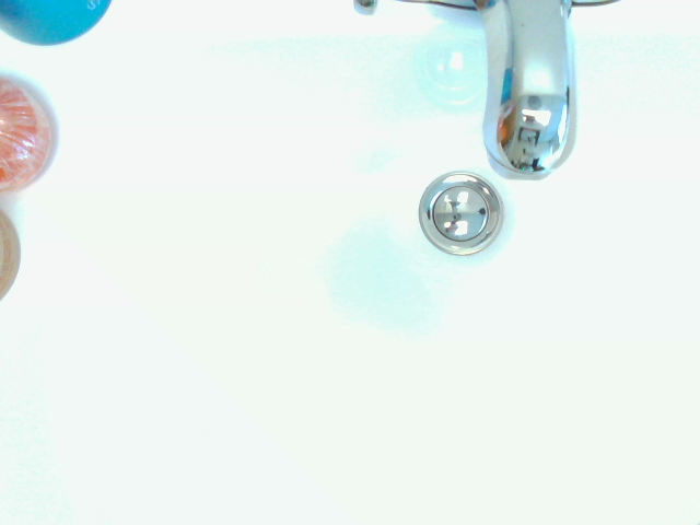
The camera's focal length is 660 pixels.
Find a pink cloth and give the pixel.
no pink cloth in view
Guess how far point [555, 406] is from the lens. [mm]
470
